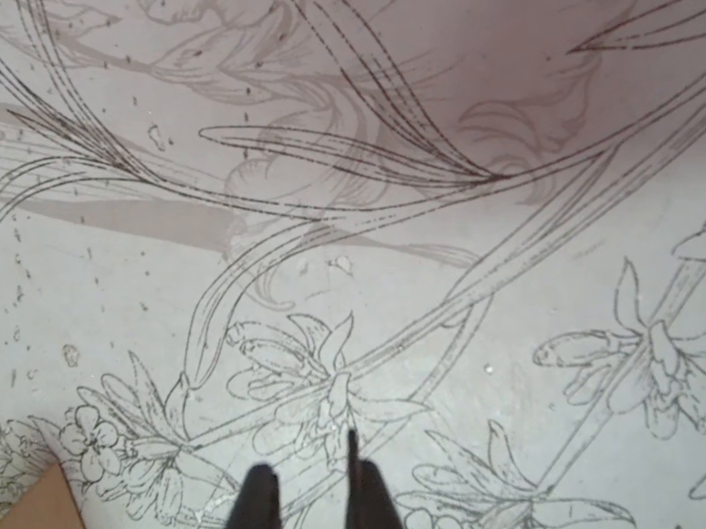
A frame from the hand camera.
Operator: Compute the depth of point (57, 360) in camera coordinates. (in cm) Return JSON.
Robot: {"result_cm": 18.3}
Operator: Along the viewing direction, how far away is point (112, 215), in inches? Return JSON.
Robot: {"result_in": 6.4}
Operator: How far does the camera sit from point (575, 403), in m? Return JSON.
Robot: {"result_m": 0.153}
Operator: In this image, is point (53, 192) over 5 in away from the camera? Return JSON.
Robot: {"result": true}
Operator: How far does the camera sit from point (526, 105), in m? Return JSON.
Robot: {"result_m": 0.131}
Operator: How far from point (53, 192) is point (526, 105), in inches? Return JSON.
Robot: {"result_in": 4.9}
